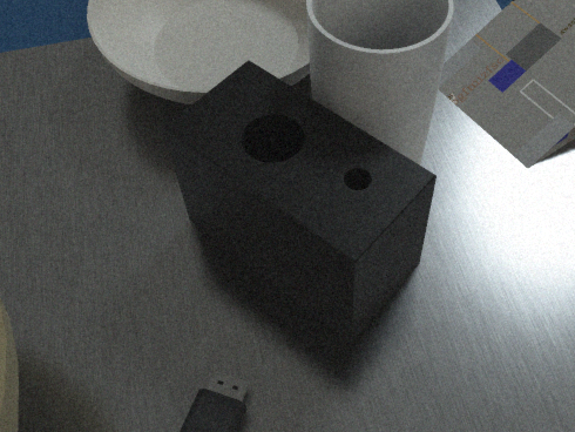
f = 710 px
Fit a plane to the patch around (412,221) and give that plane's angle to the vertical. approximately 0°
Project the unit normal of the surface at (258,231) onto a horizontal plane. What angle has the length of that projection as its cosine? approximately 0°
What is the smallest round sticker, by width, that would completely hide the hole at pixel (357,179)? approximately 1.0 centimetres
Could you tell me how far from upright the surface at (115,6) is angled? approximately 36°
